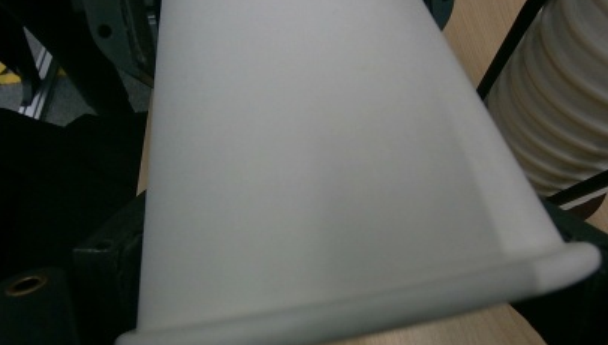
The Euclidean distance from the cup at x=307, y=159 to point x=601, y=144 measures 5.7 inches.
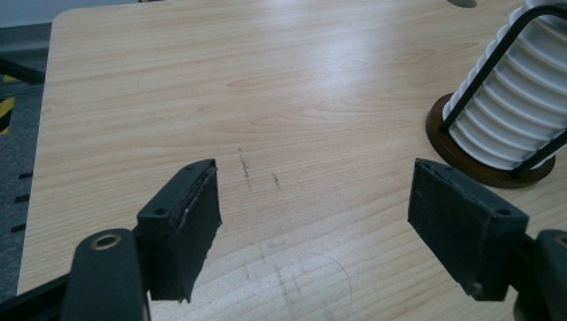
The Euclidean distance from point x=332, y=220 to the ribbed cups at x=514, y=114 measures 5.7 inches.
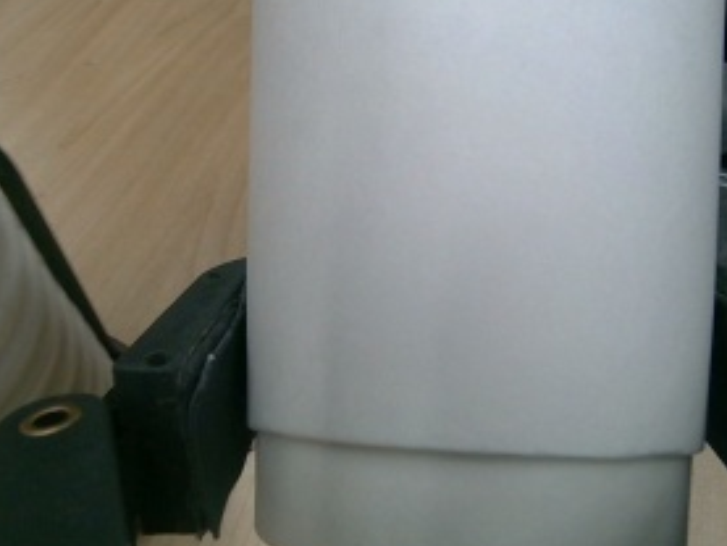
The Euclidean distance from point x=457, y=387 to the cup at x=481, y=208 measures 0.8 inches.
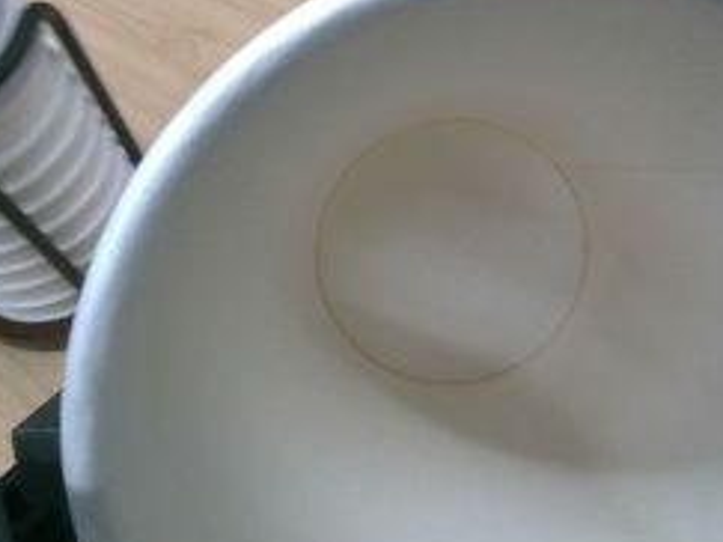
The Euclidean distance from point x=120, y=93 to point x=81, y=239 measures 6.0 inches.
